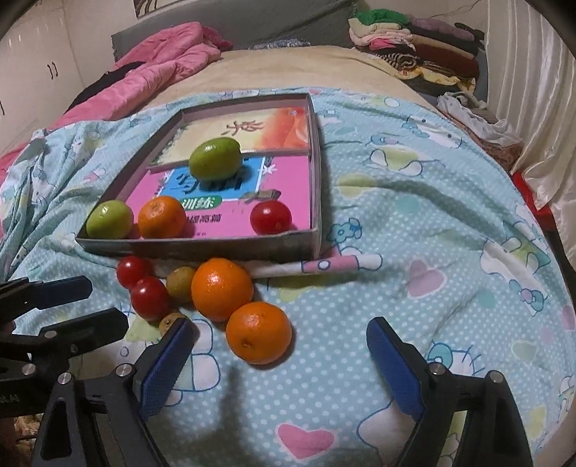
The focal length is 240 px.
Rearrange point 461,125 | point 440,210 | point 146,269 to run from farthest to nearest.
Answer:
point 461,125 > point 440,210 > point 146,269

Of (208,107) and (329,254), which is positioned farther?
(208,107)

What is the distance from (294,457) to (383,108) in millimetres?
450

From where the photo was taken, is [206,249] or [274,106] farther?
[274,106]

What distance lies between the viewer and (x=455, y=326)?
12.7cm

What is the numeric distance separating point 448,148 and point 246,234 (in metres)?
0.301

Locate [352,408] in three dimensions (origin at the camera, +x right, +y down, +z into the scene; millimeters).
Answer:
(37, 95, 100)

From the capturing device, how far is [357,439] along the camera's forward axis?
3.44 inches

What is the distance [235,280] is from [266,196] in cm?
9.5

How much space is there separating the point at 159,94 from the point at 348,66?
67.1 centimetres

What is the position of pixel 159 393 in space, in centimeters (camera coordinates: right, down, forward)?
(-4.8, 5.8, 6.3)

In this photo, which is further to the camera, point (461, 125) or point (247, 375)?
point (461, 125)

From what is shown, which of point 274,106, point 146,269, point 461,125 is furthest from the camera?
point 461,125

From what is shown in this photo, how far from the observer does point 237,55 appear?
1134 millimetres

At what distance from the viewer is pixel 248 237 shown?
13.8 centimetres

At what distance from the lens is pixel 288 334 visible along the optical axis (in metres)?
0.124

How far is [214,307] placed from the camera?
130mm

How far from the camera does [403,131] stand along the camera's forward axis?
0.300 meters

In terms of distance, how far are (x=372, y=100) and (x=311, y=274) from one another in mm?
390

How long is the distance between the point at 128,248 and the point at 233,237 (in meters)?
0.094

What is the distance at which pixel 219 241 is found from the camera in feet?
0.462

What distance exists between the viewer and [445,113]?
987mm

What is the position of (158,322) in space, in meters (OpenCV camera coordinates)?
(-0.093, 0.062, 0.143)
